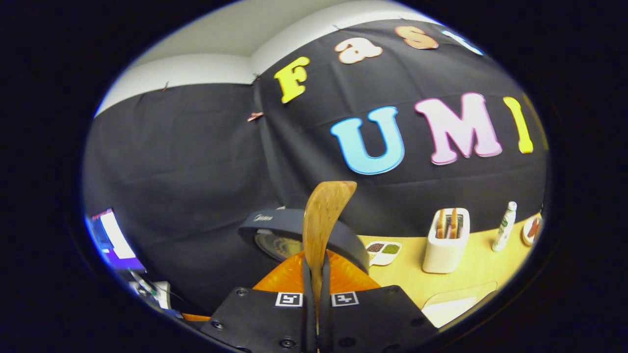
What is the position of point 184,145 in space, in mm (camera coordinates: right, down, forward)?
(-823, -251, 707)

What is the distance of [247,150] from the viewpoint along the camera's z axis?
97.5 centimetres

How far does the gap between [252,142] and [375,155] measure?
0.804 m

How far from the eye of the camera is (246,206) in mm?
948

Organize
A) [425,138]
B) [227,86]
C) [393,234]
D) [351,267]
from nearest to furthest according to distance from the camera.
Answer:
1. [351,267]
2. [425,138]
3. [393,234]
4. [227,86]

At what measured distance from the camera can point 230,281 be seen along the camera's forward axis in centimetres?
78.3

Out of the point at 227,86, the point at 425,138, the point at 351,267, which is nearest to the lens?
the point at 351,267

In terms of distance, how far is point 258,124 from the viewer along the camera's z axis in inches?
40.57

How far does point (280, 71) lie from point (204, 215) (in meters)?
1.195

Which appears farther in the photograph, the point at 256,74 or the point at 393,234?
the point at 256,74

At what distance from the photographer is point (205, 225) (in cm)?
78.7

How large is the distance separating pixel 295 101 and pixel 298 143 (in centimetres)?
29.8

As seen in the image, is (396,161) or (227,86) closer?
(396,161)

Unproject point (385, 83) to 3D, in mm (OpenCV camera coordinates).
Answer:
(324, -506, 531)

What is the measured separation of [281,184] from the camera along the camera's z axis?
3.358 ft

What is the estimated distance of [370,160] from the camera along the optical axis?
0.681m

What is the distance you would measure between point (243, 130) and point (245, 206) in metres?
0.593

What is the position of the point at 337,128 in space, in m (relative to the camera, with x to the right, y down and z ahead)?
(0.111, -0.289, 0.725)

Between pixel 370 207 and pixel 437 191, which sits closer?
pixel 437 191

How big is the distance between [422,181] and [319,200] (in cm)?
65.3

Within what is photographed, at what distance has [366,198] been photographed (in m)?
0.737

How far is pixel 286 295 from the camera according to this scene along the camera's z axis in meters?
0.060

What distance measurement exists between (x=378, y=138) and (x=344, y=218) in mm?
506
